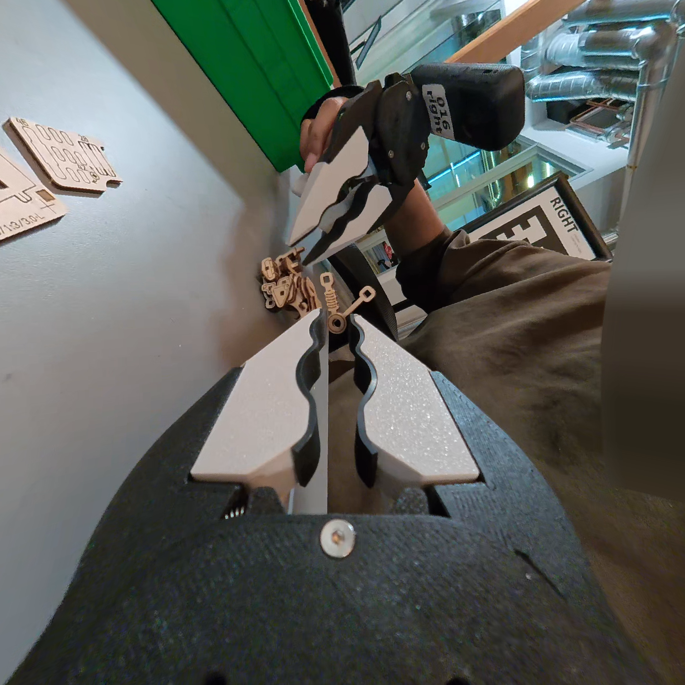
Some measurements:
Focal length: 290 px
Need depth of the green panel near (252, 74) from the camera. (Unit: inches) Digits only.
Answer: 11.3
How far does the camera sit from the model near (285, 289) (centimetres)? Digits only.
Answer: 21.7
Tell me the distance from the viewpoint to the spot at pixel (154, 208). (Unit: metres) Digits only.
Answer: 0.163
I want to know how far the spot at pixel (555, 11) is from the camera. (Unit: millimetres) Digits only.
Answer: 1906
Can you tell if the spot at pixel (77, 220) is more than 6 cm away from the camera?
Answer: yep
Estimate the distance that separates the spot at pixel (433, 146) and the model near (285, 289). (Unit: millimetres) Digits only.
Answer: 5932
